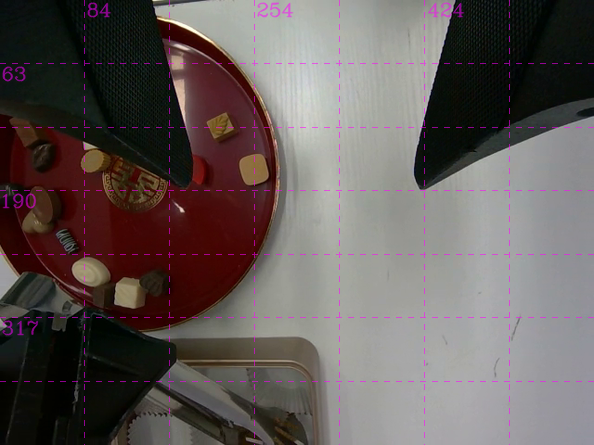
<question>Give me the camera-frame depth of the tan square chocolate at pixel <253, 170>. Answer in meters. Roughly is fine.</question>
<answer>0.34</answer>
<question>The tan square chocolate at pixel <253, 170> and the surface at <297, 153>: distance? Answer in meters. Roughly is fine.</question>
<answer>0.04</answer>
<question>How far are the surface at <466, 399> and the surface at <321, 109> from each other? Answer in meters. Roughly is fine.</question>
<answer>0.31</answer>
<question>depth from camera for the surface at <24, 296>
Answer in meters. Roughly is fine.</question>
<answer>0.19</answer>
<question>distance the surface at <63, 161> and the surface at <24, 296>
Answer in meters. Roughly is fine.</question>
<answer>0.23</answer>
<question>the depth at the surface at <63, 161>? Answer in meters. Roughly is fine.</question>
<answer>0.37</answer>
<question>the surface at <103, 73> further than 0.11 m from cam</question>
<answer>No.</answer>
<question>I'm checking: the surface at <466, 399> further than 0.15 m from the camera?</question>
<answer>Yes.</answer>
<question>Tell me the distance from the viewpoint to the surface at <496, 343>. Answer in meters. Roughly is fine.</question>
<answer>0.34</answer>
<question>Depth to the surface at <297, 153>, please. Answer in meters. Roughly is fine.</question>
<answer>0.35</answer>
